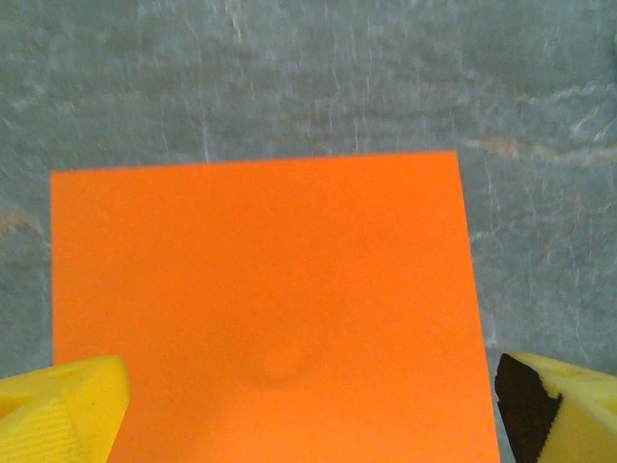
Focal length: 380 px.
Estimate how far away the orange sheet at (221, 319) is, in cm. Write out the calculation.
Real size ≈ 19.4 cm
Opposite edges: (54, 329), (476, 306)
Apparent size = √((476 − 54)² + (329 − 306)²) = 423 px
Distance = focal length × real size ÷ apparent size = 380 × 19.4 ÷ 423 = 17.4 cm
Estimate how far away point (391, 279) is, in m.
0.183
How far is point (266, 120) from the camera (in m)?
0.185
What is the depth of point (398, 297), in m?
0.182
